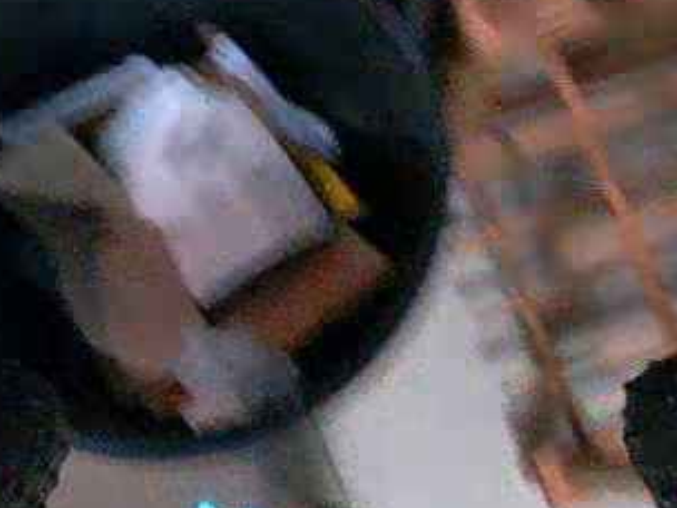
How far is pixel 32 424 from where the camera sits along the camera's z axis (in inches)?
3.61

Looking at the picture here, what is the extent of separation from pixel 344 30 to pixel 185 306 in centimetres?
15.6

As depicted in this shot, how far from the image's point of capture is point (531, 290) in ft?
2.009

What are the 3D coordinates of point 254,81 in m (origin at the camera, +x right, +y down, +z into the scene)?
(-0.045, -0.091, 0.482)

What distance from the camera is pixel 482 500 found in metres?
0.607

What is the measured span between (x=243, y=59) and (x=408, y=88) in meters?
0.108

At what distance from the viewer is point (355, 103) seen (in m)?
0.478

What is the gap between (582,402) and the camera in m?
0.593

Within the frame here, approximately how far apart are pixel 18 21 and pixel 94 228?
0.108 meters

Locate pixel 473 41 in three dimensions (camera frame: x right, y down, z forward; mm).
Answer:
(55, -88, 384)

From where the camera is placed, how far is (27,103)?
46.2 centimetres

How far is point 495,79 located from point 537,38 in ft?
0.114

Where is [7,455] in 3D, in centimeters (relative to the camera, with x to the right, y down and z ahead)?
(-3.2, 2.0, 8.5)

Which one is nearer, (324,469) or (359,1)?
(359,1)

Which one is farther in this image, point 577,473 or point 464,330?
point 464,330

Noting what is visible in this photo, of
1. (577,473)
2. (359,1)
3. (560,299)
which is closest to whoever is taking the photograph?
(359,1)

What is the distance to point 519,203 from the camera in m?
0.620

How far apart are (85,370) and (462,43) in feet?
0.801

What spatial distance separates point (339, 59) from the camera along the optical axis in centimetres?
45.8

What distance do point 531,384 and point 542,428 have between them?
0.102ft

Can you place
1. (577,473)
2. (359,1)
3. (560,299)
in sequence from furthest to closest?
(560,299)
(577,473)
(359,1)

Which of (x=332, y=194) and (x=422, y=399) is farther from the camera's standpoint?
(x=422, y=399)

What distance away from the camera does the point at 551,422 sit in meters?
0.612
